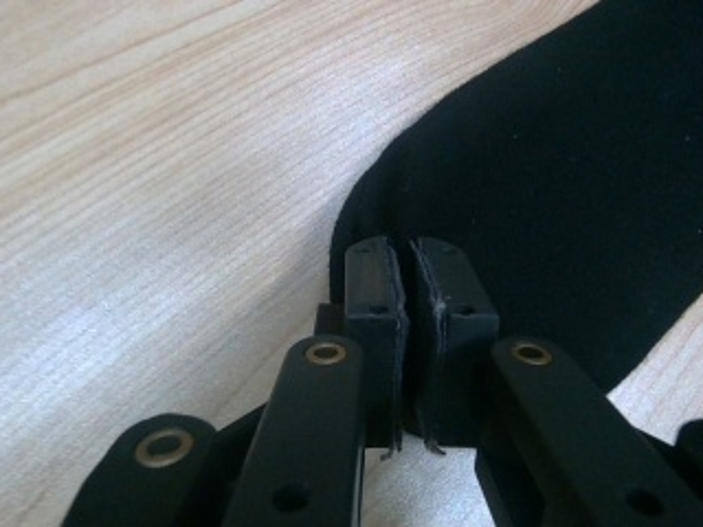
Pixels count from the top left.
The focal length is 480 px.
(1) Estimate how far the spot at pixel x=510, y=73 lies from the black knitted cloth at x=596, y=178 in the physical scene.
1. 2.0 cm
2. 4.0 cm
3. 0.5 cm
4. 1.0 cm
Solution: 2
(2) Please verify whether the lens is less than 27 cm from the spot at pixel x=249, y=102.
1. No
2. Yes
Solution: 2
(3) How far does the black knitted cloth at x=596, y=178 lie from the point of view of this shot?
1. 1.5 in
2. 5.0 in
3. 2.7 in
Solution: 2
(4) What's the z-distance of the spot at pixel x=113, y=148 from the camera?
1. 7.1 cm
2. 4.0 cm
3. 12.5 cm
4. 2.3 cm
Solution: 3
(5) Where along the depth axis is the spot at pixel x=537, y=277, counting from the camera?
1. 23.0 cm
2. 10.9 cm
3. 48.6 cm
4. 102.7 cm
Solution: 2
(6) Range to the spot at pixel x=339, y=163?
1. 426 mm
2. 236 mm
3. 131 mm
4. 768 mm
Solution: 3
